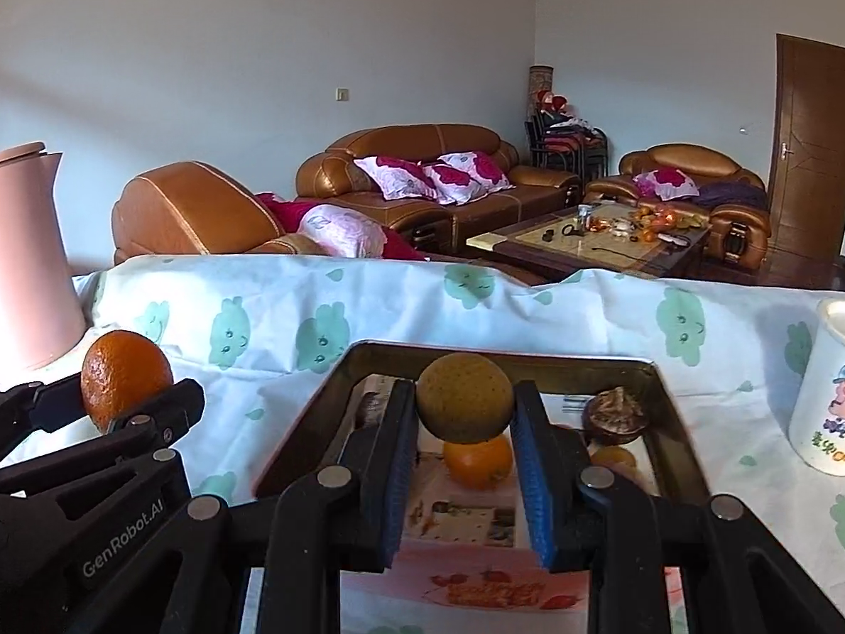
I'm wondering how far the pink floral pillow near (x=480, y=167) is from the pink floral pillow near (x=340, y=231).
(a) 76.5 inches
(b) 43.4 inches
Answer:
a
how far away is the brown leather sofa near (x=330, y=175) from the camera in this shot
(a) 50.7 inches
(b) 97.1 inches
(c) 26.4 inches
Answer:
b
